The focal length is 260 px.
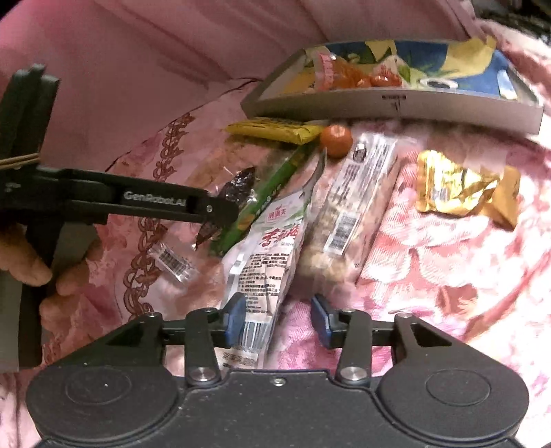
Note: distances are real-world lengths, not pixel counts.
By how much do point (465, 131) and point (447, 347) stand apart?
9.38 inches

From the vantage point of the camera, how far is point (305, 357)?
0.146 metres

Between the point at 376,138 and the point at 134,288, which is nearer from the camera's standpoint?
the point at 376,138

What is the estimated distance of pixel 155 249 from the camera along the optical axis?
0.774ft

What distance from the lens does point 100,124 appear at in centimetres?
43.3

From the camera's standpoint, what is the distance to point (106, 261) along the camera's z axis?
26.2 centimetres

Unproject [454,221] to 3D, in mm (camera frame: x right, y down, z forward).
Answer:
(134, -12, 163)

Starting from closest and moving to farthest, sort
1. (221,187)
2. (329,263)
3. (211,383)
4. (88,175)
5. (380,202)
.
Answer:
(211,383) < (88,175) < (329,263) < (380,202) < (221,187)

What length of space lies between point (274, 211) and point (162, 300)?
0.120 m

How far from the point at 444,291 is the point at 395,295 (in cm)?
3.6

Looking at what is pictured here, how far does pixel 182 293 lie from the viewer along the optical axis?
0.637 ft

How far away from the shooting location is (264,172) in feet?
0.760

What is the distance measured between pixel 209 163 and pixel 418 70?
1.071ft

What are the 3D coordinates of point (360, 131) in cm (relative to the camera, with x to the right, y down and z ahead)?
(8.4, -10.8, 23.8)

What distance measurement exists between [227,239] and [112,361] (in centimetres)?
16.1

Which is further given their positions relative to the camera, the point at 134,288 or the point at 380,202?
the point at 134,288

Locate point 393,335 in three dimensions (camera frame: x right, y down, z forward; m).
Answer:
(0.042, 0.036, 0.083)

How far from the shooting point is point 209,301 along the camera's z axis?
184 mm

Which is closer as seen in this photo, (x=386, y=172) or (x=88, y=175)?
(x=88, y=175)

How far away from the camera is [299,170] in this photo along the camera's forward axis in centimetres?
23.7

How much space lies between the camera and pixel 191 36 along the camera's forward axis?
1.154 feet

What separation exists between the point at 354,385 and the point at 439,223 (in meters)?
0.160

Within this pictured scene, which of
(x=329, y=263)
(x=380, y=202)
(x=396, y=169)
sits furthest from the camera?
(x=396, y=169)
